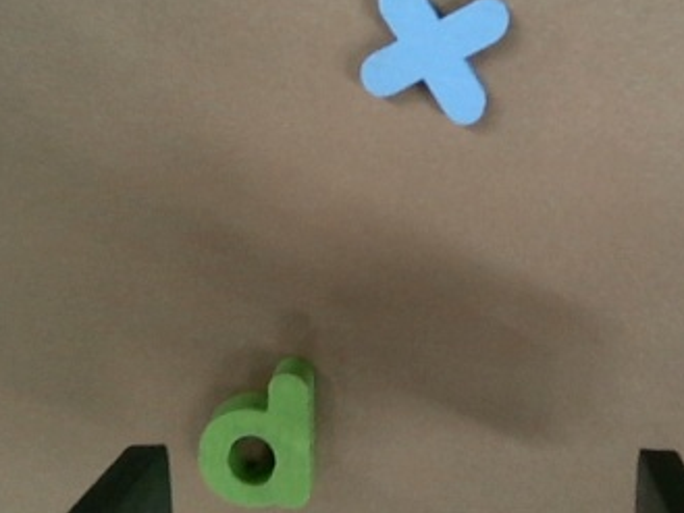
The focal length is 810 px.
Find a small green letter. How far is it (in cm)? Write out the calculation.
Pixel: (254, 451)
Opposite edges: (204, 433), (314, 433)
Span in pixels = 314 - 204 = 110 px
True span ≈ 2.4 cm
Distance from the camera = focal length × true span / span in pixels = 810 × 2.4 / 110 = 17.7 cm
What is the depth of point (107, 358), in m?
0.17
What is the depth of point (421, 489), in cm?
18.0
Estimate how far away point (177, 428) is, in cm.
17.8
